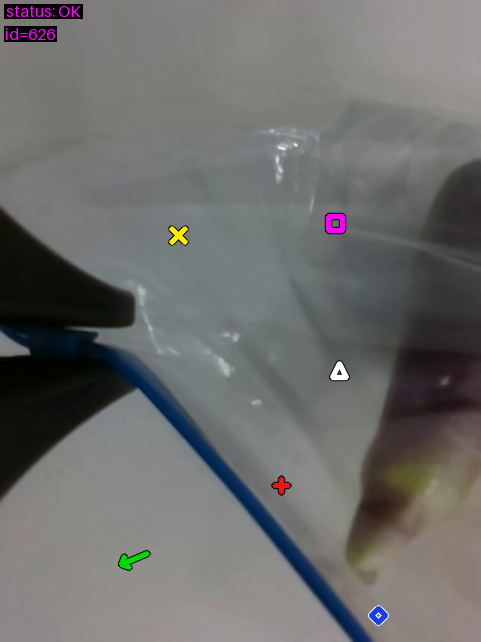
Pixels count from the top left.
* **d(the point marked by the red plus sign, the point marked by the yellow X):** 139 mm
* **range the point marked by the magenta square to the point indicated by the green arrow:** 196 mm
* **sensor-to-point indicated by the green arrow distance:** 217 mm
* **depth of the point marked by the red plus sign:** 235 mm
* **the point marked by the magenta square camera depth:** 271 mm
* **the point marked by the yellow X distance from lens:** 267 mm
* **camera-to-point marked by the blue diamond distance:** 212 mm
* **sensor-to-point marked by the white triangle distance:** 252 mm
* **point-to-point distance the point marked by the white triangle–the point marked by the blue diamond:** 108 mm
